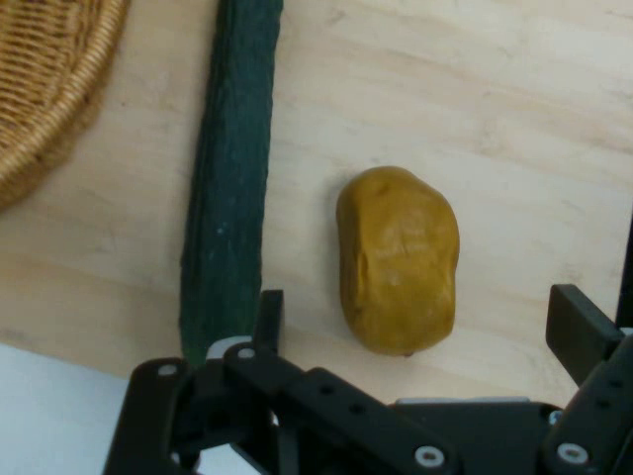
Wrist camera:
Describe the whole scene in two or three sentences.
A black gripper reaches in from the bottom of the view over a pale wooden surface. A lumpy brownish-yellow object that looks like a potato lies near the middle, with a long dark green object resembling a cucumber to its left. Part of a woven basket shows in the upper left corner.
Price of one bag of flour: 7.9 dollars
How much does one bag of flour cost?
One bag of flour costs 7.9 dollars.
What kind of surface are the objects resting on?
A light wooden surface
Distance of the potato at pixel (398, 259) from the lens?
The potato at pixel (398, 259) lies at roughly 28.0 centimeters from the camera.
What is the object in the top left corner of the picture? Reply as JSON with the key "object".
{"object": "woven basket"}
Give me the range from the camera to the spot at (26, 127).
The spot at (26, 127) appears at a camera distance of 32.4 centimeters.
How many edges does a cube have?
Twelve edges
